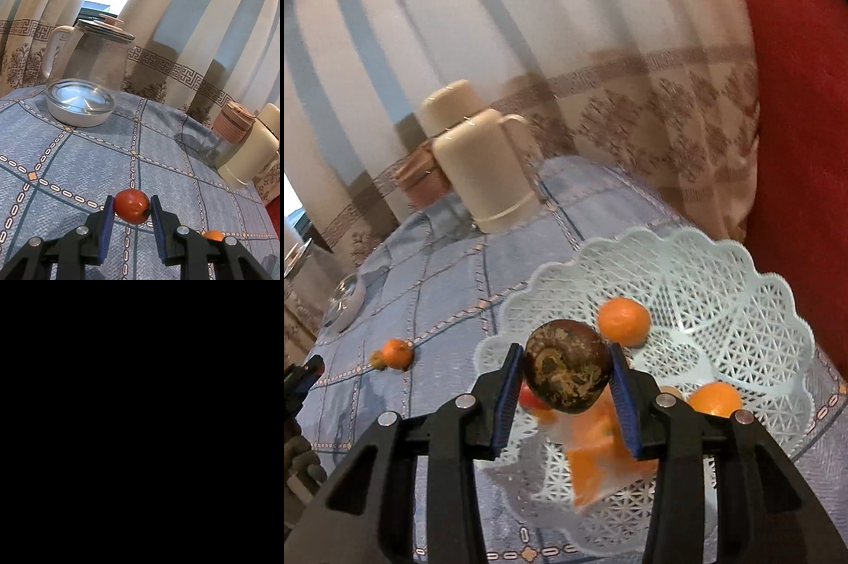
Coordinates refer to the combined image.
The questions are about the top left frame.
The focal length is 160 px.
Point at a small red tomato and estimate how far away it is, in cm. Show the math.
Position in the image: (132, 206)
Endpoints: (130, 223), (133, 188)
Apparent size = √((133 − 130)² + (223 − 188)²) = 35 px
Actual size ≈ 2.7 cm
Distance from the camera = focal length × actual size ÷ apparent size = 160 × 2.7 ÷ 35 = 12.3 cm
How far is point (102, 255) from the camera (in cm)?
6.8
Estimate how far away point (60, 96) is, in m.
0.270
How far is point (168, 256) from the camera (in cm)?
6.5
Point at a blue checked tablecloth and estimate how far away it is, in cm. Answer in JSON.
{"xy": [4, 156], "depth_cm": 15.3}
